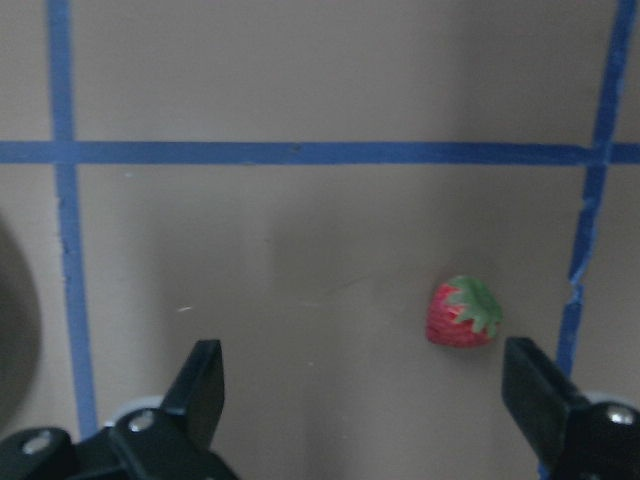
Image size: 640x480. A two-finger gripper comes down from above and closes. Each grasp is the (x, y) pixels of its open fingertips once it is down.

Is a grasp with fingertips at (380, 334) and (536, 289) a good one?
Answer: Yes

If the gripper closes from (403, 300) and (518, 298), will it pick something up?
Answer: Yes

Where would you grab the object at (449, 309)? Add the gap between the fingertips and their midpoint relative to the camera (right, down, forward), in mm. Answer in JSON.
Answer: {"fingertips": [[450, 261], [465, 351]], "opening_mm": 46, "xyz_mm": [61, 32, 219]}

